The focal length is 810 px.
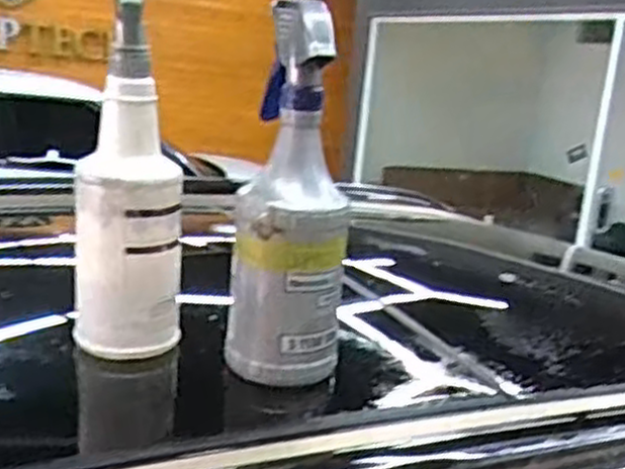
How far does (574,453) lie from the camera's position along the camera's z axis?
21.26 inches

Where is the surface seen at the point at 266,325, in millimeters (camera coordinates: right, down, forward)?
(-36, 73, 638)

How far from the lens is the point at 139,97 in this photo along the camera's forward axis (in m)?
0.64

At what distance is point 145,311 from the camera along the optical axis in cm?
66.8

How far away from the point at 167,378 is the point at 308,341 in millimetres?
147

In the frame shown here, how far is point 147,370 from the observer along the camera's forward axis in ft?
2.27

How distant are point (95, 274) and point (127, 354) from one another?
73 millimetres

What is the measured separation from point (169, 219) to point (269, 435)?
0.19 metres

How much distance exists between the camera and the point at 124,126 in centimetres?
64.6

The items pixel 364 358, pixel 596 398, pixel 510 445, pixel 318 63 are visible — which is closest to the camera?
pixel 510 445

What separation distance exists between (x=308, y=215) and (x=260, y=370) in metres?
0.14

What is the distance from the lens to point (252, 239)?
0.62 meters

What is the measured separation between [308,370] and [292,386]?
0.02 meters

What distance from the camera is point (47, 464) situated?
580 mm

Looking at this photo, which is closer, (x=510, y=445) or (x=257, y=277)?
(x=510, y=445)

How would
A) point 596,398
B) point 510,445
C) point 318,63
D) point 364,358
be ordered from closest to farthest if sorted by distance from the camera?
point 510,445 < point 318,63 < point 596,398 < point 364,358

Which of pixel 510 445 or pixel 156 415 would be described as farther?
pixel 156 415

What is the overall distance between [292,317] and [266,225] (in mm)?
79

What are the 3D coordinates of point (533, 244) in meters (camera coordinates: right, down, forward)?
(0.590, 0.025, 2.141)

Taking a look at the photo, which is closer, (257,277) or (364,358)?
(257,277)

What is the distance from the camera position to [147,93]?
2.115 ft

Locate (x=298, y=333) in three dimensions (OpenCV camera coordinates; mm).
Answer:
(-11, 79, 641)

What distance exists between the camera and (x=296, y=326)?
639mm
